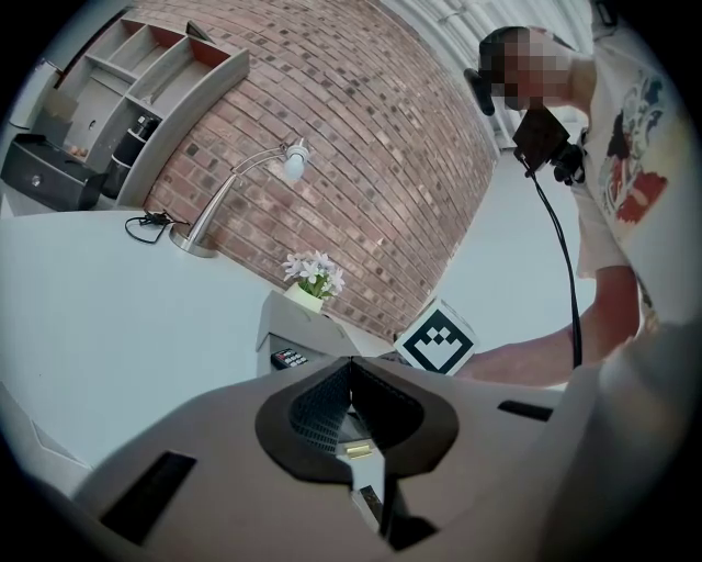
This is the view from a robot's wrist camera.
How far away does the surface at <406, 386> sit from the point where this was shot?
6.8 centimetres

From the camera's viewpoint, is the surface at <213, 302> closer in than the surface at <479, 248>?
yes

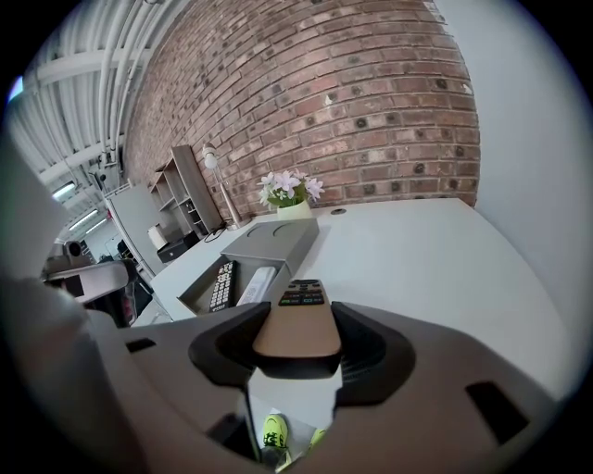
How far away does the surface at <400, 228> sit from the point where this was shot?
32.6 centimetres

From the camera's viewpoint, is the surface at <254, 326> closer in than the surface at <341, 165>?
yes

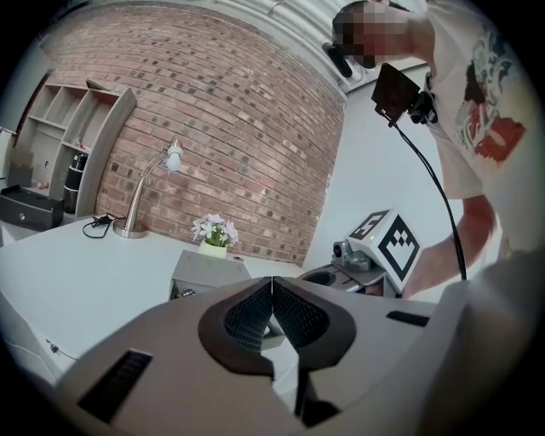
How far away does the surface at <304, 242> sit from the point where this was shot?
96.7 centimetres

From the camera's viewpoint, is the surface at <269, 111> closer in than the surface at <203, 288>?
no

